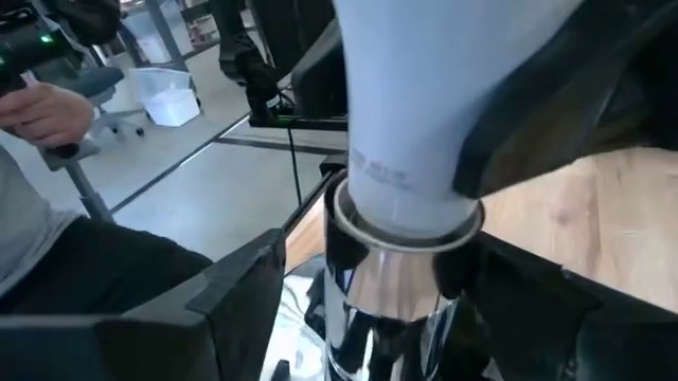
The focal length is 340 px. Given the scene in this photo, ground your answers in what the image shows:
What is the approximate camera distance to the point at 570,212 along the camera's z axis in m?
0.36

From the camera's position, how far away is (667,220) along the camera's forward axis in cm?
32.3

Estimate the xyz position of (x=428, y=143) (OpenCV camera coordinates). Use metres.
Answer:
(0.016, -0.008, 0.061)

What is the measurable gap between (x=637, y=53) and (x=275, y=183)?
1.82 meters

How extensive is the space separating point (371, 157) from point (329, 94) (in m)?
0.02

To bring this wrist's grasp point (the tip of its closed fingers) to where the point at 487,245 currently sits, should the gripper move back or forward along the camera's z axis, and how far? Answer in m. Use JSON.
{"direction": "back", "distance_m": 0.020}

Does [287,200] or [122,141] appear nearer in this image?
[287,200]

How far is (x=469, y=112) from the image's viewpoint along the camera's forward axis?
0.185 feet

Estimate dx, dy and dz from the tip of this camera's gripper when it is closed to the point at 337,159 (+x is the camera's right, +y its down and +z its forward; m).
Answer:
(-0.009, -0.066, 0.427)

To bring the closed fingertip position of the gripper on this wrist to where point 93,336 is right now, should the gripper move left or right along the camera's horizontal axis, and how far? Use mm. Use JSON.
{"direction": "left", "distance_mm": 35}

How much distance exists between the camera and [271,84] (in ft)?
2.19

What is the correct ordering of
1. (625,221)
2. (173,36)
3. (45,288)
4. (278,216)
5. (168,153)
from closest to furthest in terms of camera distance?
(625,221) < (45,288) < (278,216) < (168,153) < (173,36)

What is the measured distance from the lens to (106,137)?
299.6 cm

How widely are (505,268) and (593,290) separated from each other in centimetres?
1.7

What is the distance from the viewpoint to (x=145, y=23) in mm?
2725

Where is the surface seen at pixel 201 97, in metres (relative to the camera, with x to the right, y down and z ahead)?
(-1.255, -0.860, 3.193)

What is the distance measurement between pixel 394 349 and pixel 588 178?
15.85 inches

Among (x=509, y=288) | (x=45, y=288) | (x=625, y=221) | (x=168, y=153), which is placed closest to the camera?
(x=509, y=288)

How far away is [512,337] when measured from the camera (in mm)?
78

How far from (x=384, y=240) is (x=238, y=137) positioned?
247.9 centimetres

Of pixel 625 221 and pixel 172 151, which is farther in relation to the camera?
pixel 172 151

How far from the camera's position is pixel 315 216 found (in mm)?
442

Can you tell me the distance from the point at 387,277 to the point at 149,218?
2015 mm

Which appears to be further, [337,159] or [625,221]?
[337,159]

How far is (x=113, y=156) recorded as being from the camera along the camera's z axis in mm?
2645

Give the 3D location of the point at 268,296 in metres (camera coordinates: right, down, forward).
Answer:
(-0.017, 0.027, 0.088)

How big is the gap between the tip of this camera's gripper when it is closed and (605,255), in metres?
0.31
